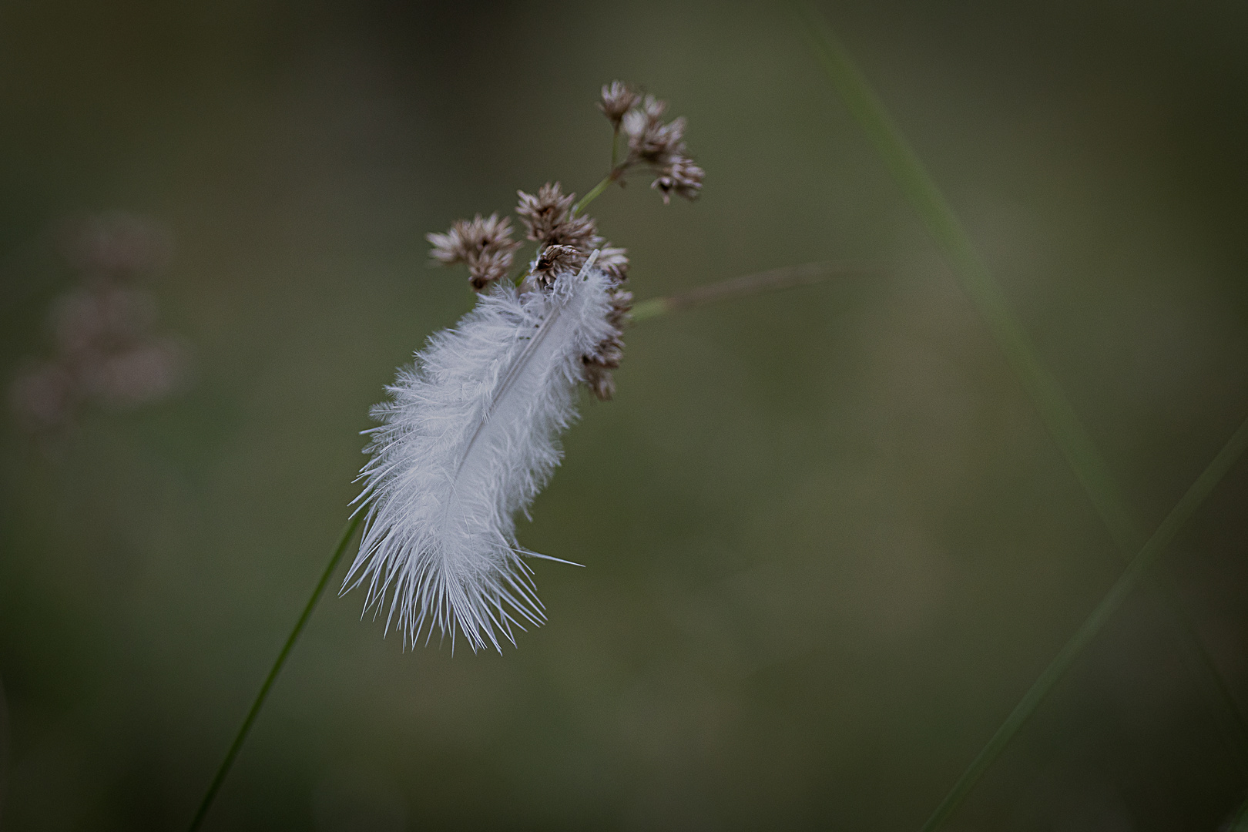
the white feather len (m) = 0.035
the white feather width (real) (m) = 0.015
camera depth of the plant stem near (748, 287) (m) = 0.073
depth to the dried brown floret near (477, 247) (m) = 0.063
